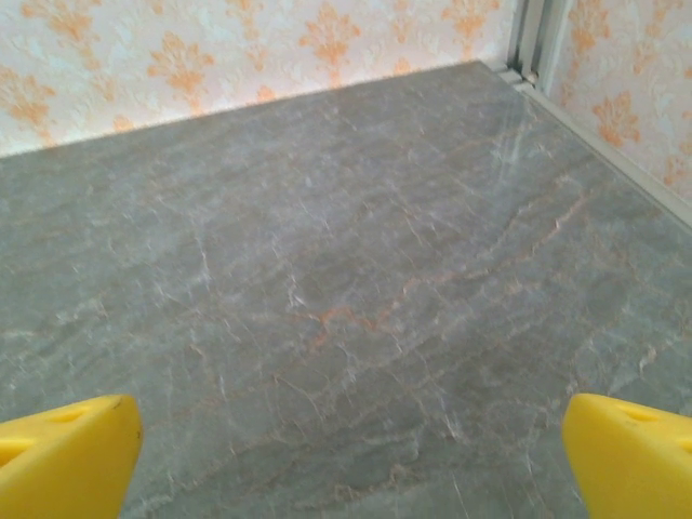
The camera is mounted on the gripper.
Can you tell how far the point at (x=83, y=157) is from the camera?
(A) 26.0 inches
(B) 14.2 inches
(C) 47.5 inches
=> (B)
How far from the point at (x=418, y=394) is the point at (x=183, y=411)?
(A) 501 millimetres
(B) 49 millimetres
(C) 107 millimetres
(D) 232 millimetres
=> (C)
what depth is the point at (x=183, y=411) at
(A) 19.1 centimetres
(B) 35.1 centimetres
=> (A)
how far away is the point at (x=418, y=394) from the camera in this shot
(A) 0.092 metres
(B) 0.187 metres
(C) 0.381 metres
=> (B)
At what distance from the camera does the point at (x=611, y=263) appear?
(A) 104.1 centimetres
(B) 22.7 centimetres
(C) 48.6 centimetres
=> (B)
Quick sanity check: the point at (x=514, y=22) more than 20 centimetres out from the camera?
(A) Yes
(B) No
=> (A)
